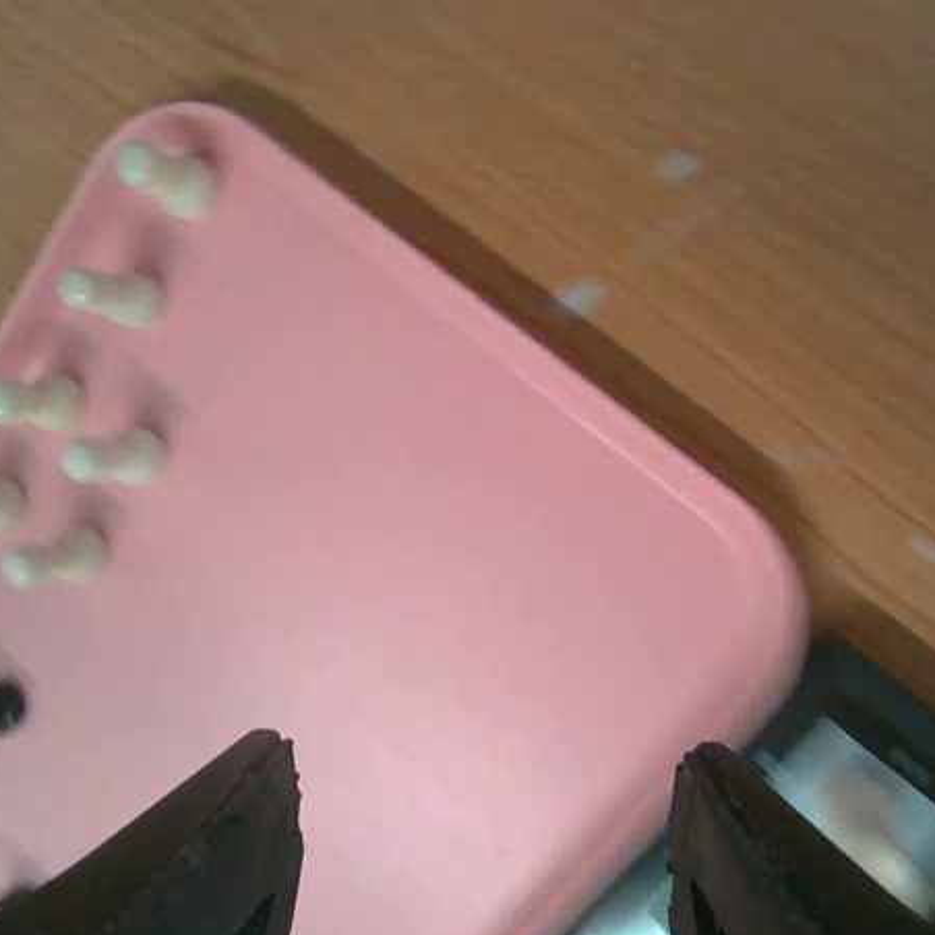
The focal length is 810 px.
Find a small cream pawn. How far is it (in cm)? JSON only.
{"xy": [181, 181], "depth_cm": 20.7}
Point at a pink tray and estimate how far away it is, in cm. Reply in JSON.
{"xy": [410, 553], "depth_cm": 21.4}
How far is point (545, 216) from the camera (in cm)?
20.0
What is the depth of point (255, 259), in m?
0.22
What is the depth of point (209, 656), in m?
0.23
